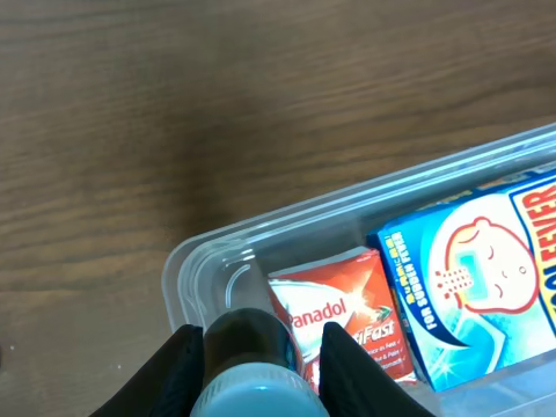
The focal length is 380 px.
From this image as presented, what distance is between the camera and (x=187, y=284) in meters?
0.158

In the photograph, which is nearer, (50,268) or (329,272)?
(329,272)

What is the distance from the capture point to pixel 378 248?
9.45 inches

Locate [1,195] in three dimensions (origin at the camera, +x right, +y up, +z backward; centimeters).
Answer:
(-19.6, 0.9, -25.1)

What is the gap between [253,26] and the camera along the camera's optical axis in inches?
11.53

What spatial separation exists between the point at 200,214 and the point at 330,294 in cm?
10.5

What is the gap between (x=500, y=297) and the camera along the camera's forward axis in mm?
235

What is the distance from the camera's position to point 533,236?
245 millimetres

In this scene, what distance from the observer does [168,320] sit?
246 millimetres

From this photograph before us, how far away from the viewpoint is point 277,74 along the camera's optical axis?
0.287 meters

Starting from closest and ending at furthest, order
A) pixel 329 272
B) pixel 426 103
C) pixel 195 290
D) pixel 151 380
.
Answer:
pixel 151 380, pixel 195 290, pixel 329 272, pixel 426 103

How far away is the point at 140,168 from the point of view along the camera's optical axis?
0.264 metres

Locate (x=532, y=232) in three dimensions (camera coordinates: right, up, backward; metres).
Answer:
(0.159, -0.015, -0.246)

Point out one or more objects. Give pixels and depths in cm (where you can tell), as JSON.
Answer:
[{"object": "blue box", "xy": [510, 266], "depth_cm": 23.9}, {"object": "red box", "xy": [336, 315]}, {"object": "pale cap", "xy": [258, 396], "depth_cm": 6.6}]

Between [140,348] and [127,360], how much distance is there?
0.44 inches

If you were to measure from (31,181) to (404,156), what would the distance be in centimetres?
27.0

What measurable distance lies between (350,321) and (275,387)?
0.512 feet

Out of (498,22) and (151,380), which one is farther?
(498,22)
